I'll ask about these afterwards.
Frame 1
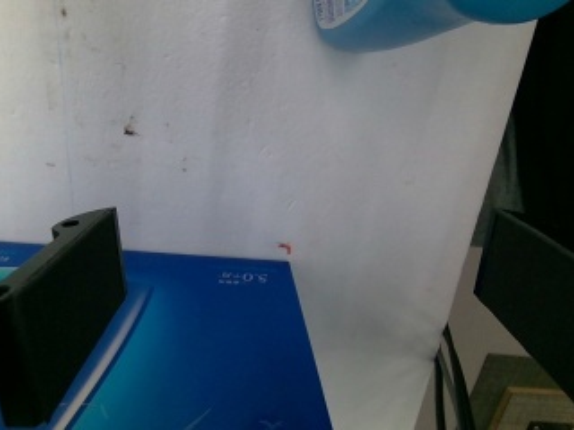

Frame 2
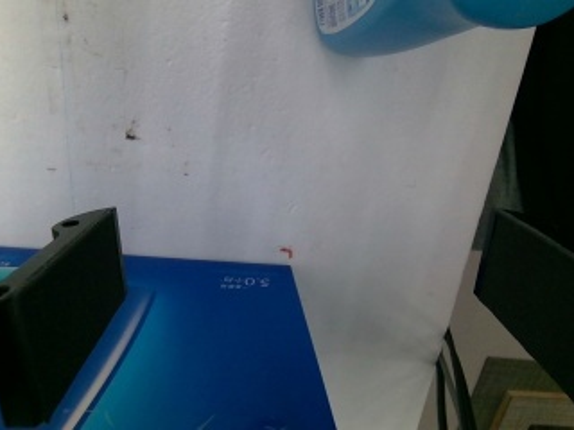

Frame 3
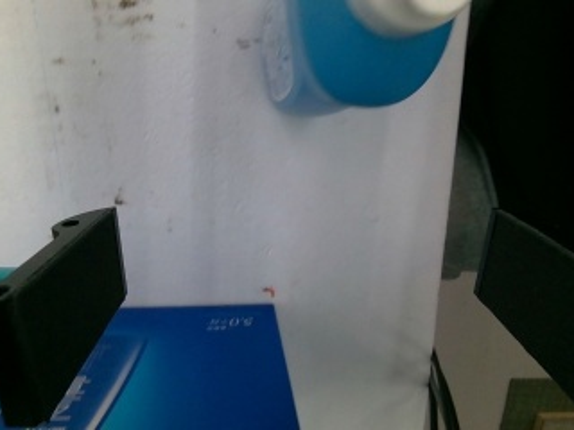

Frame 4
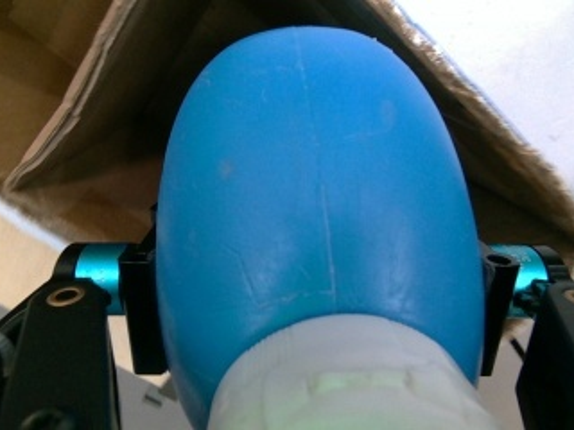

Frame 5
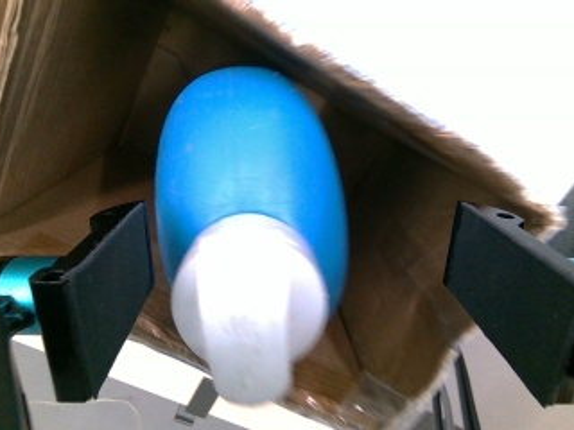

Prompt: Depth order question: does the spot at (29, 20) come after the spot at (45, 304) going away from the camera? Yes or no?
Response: yes

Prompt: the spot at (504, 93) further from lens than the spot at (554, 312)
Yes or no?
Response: yes

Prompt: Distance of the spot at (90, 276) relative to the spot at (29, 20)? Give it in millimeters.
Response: 67mm

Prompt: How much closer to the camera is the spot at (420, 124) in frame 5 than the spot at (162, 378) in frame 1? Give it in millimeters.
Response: 72mm

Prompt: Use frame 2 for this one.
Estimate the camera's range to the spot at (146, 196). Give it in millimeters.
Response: 262mm

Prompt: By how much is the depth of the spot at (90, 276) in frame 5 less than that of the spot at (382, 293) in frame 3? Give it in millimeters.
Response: 261mm

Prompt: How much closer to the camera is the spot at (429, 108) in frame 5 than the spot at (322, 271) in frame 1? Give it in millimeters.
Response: 39mm

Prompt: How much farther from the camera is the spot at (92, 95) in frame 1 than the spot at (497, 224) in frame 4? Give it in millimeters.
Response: 78mm

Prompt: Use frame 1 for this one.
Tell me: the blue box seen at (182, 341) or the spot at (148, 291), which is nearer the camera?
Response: the blue box seen at (182, 341)

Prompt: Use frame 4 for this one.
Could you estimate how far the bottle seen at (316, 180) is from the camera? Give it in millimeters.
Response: 70mm

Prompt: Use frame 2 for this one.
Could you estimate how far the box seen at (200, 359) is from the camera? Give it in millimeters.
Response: 187mm

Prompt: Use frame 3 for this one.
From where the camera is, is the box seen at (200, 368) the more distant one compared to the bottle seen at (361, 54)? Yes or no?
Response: yes

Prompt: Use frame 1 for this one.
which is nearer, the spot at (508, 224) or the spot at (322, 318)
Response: the spot at (508, 224)

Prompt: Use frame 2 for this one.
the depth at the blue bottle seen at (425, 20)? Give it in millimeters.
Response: 125mm

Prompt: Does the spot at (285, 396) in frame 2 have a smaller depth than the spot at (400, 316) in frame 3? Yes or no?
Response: yes

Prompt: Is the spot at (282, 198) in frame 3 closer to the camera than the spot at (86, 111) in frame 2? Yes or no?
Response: no

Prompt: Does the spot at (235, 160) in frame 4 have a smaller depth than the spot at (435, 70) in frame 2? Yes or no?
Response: yes

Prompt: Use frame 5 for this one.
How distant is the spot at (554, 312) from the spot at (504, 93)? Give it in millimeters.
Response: 237mm

